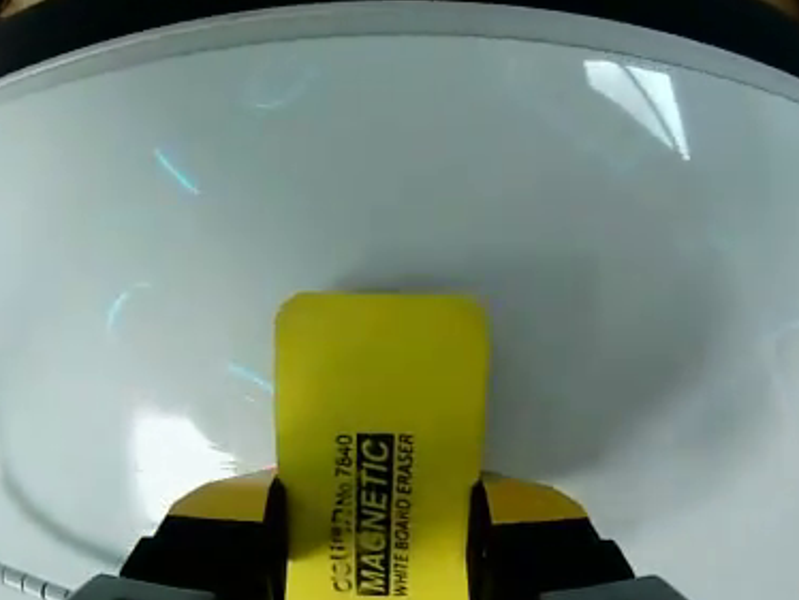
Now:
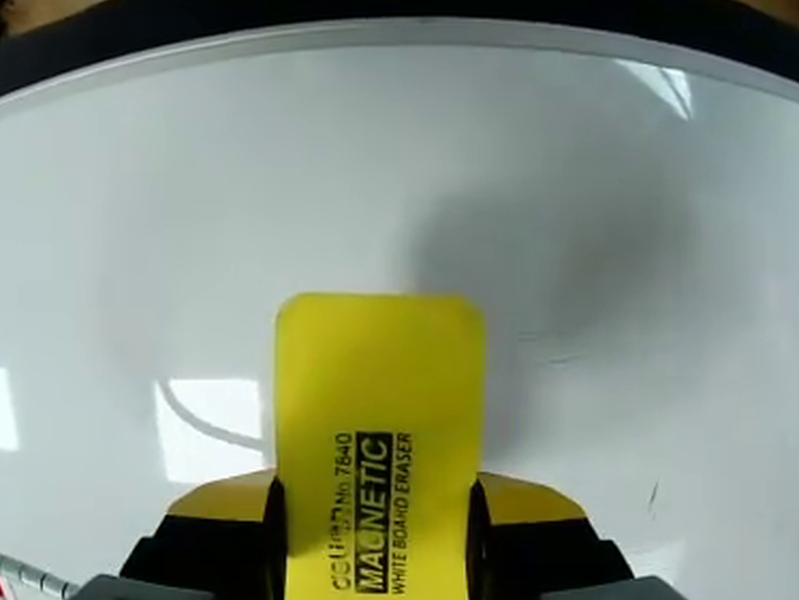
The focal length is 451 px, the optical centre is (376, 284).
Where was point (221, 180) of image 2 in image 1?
[11, 234]
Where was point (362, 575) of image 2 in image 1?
moved
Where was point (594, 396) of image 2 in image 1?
hidden
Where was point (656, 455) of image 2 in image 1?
out of view
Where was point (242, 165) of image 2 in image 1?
[29, 216]
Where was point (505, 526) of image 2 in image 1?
on the gripper
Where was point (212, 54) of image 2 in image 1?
[28, 86]
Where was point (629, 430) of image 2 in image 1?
hidden
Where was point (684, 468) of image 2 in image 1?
out of view
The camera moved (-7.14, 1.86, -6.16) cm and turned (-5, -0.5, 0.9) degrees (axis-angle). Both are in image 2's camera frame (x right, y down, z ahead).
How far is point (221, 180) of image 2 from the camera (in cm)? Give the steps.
In image 1: (11, 234)
Lens distortion: too large to triangulate
Depth by eye ~ 19.4 cm
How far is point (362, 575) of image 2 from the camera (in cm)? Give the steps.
In image 1: it moved, so can't triangulate
Depth by eye ~ 8.6 cm
